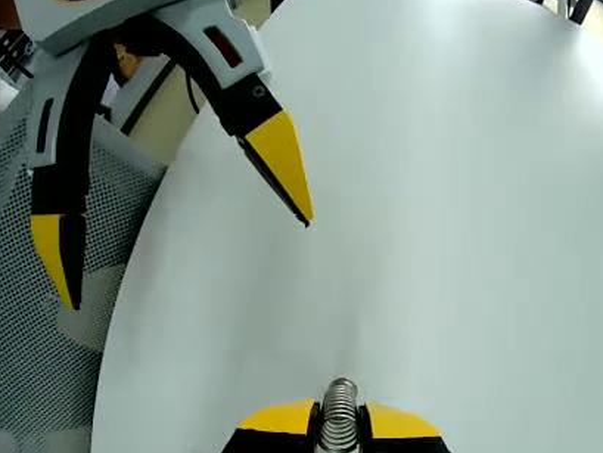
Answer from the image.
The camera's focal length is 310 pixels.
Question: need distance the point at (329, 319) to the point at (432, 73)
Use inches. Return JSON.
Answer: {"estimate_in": 9.6}

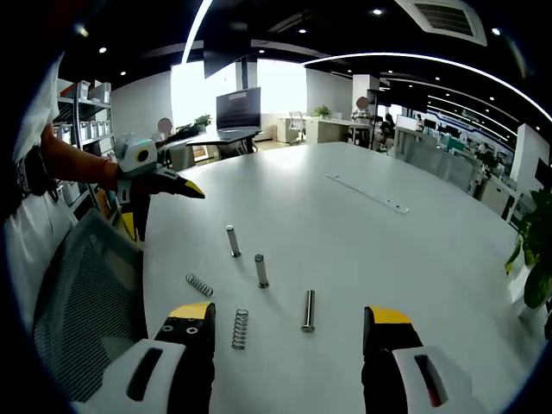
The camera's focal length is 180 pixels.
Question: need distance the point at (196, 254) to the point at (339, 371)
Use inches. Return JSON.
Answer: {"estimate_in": 11.2}

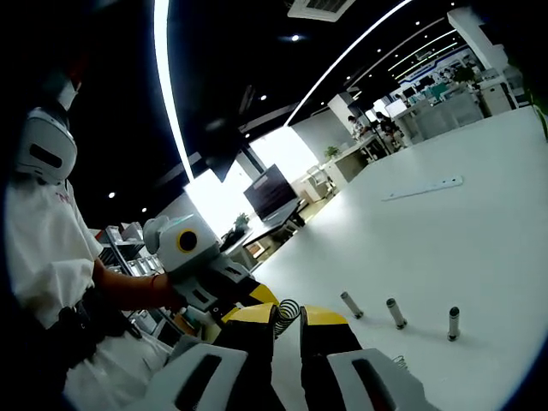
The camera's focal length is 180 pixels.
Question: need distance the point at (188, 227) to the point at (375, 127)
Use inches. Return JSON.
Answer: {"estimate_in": 173.5}

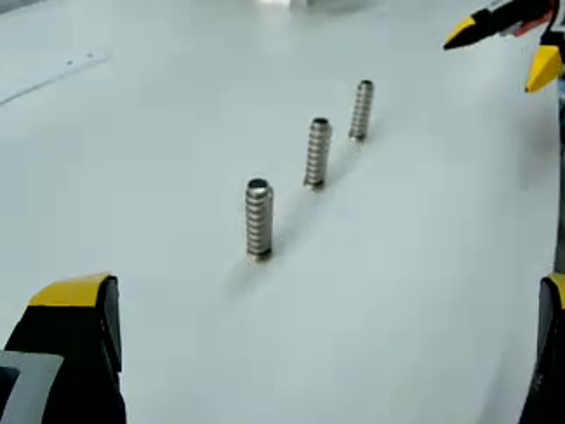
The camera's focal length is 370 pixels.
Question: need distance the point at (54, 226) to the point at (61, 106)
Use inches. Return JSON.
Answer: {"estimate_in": 7.4}

